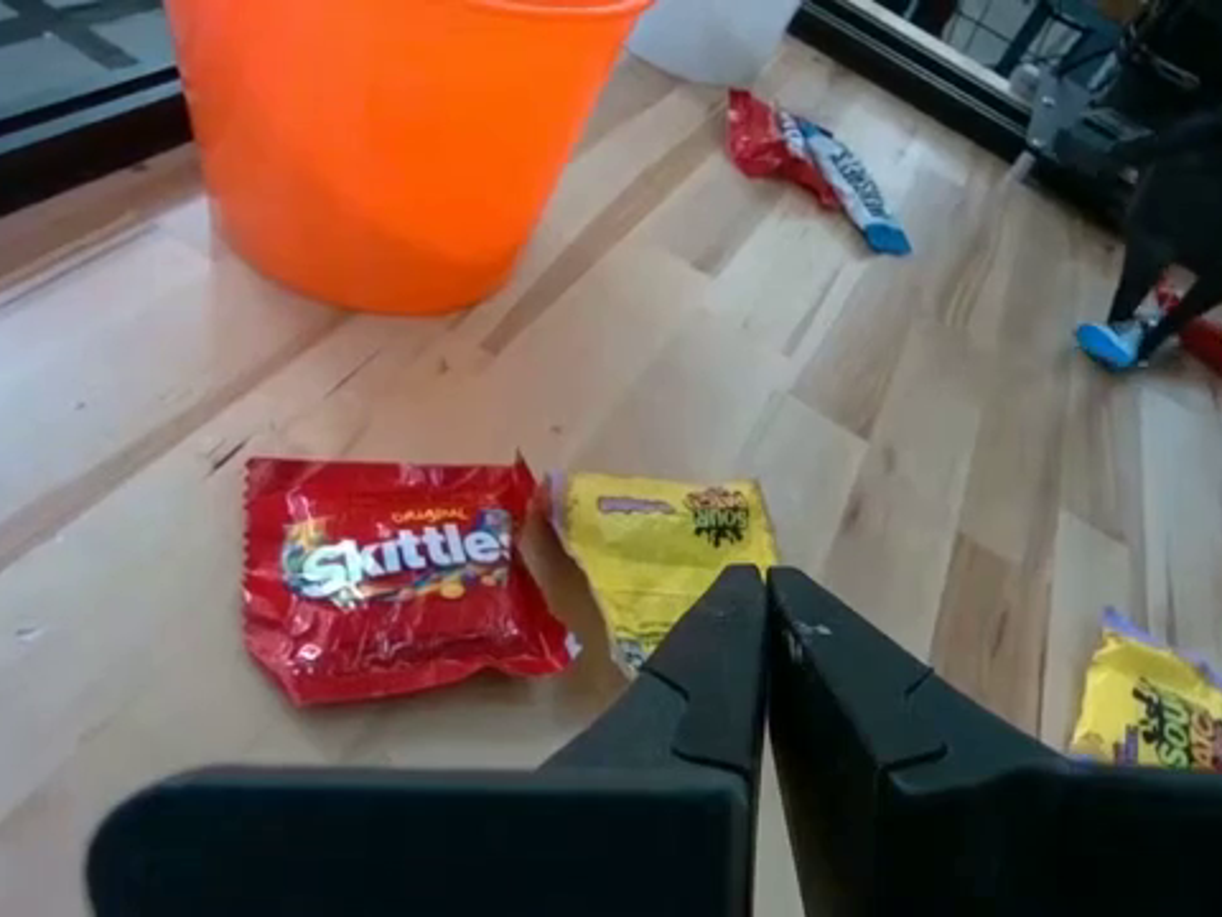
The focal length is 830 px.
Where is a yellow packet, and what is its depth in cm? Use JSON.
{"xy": [653, 533], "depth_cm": 24.9}
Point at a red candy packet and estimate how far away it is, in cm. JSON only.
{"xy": [393, 599], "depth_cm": 20.6}
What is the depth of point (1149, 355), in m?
0.465
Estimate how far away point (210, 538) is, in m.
0.210
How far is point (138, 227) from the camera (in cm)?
26.5
